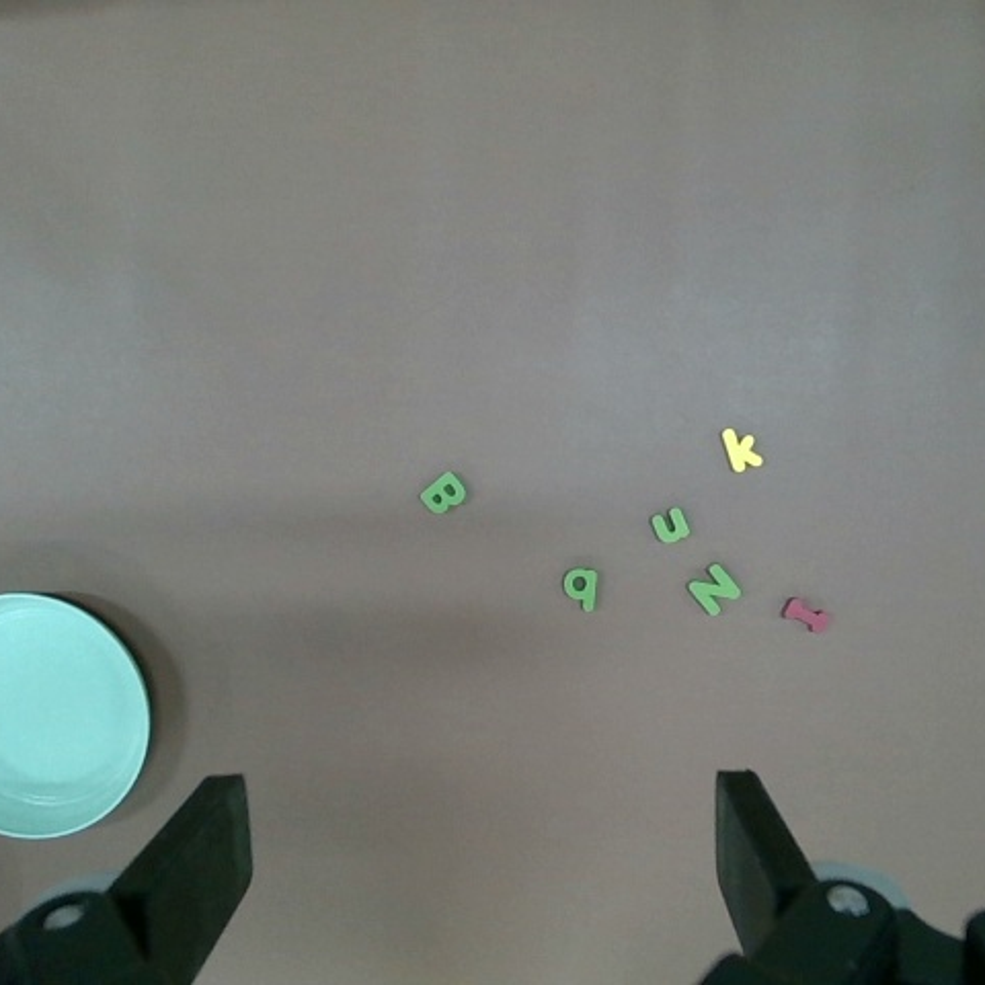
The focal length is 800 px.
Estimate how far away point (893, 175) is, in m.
0.578
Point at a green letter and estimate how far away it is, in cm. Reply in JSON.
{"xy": [702, 589], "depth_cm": 60.8}
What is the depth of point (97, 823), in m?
0.654
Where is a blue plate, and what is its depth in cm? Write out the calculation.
Position in the image: (27, 698)
Edges: (26, 596), (26, 836)
Span in pixels = 836 - 596 = 240 px
Real span ~ 19.6 cm
Depth = focal length * real span / span in pixels = 800 * 19.6 / 240 = 65.3 cm
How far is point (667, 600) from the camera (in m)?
0.613
